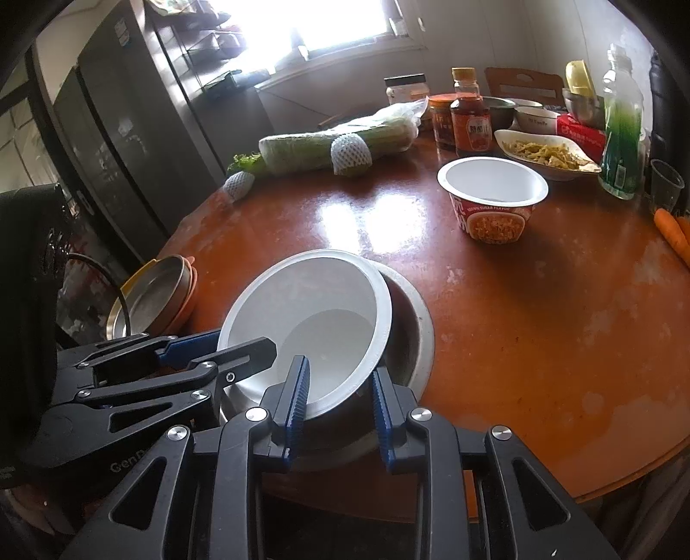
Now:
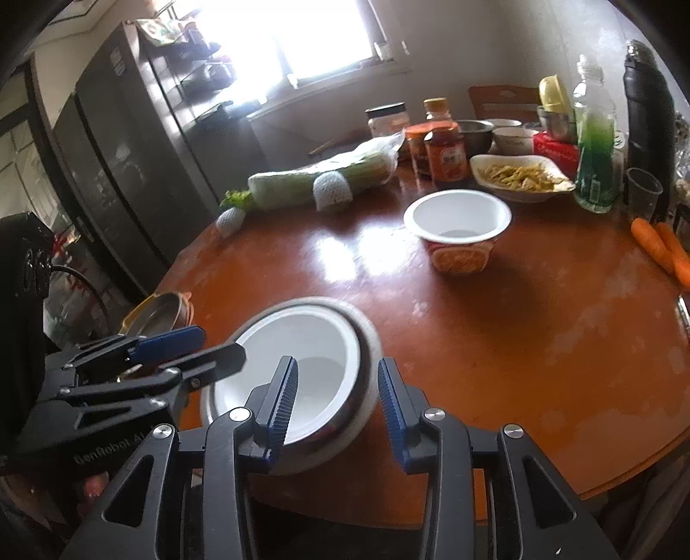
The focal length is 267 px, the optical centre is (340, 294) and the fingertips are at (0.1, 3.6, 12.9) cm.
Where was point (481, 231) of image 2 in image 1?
[518, 199]
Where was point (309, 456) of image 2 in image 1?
[335, 452]
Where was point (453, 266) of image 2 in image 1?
[489, 233]
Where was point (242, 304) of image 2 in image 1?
[251, 269]
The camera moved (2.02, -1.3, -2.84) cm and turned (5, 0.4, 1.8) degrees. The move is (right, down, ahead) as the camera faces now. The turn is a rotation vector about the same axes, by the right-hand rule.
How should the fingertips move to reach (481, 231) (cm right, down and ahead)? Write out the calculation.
In image 1: (518, 199)
Lens distortion: too large to triangulate
Depth by eye ≈ 26.1 cm
Right of the camera ≈ 15.7 cm
Down from the camera ≈ -7.0 cm
From the fingertips = (right, down, depth) - fingertips = (15.7, -7.0, 26.1) - (0.1, 3.6, 12.9) = (15.6, -10.6, 13.2) cm
Between the fingers? no
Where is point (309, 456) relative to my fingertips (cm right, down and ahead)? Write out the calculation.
In image 1: (335, 452)
Lens distortion: too large to triangulate
Depth by eye ≈ 12.8 cm
Right of the camera ≈ -1.7 cm
Down from the camera ≈ 9.0 cm
From the fingertips = (right, down, depth) - fingertips = (-1.7, 9.0, 12.8) - (0.1, 3.6, 12.9) = (-1.8, 5.4, -0.1) cm
Between the fingers? no
